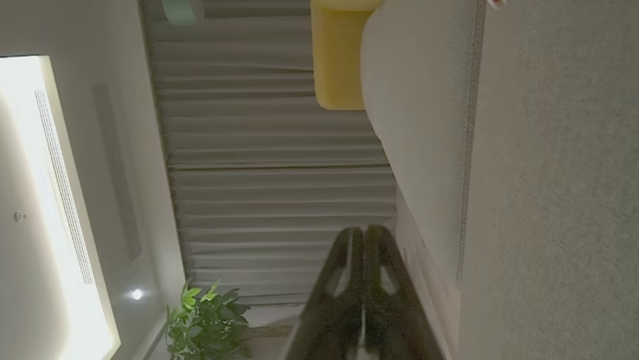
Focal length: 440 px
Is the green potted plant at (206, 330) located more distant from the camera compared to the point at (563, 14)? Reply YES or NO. YES
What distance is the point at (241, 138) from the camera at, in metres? Approximately 3.821 metres.
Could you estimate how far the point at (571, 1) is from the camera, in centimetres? About 21.5 centimetres.
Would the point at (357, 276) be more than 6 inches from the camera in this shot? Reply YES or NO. NO
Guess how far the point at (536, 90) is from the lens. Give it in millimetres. Around 254 millimetres.
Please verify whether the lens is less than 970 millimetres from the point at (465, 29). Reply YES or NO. YES
